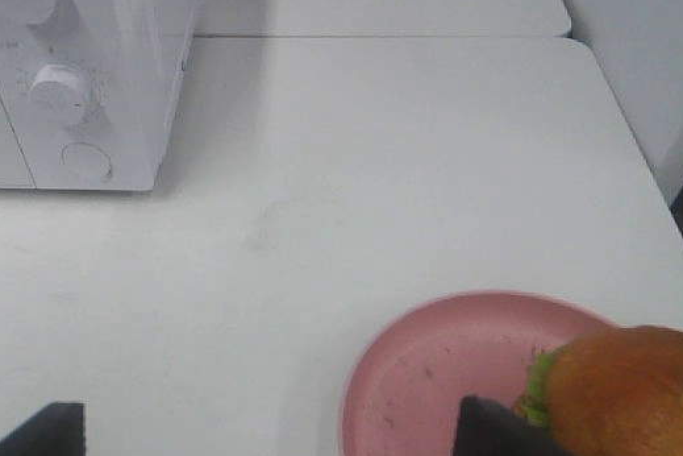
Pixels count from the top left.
<question>State whether the fingertips appear to the right or left of the microwave at column 36, row 87 in the image.</question>
<answer>Right</answer>
<question>Which way across the photo must the pink plate at column 471, row 342 be dragged so that it reaches the microwave at column 36, row 87? Answer right or left.</question>
<answer>Left</answer>
<question>Name the horizontal side of the round button at column 88, row 162, as seen in the picture, where the gripper is.</question>
<answer>Right</answer>
<question>which way does the round button at column 88, row 162 move in the image to get to the microwave at column 36, row 87, up or down?</question>
<answer>Up</answer>
